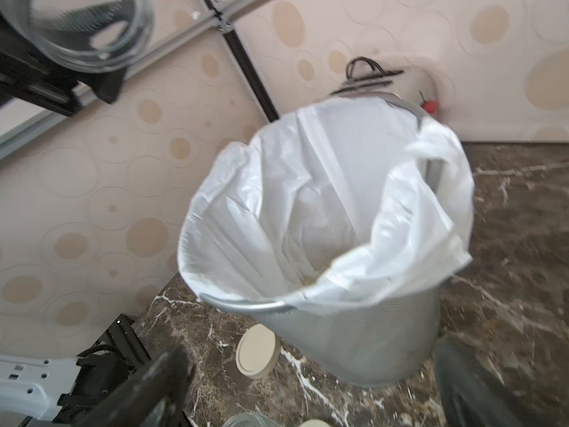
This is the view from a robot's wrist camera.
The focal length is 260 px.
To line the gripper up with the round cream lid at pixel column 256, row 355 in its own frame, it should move 0.10 metres to the left and 0.32 metres down.
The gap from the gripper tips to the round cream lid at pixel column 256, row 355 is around 0.40 metres.
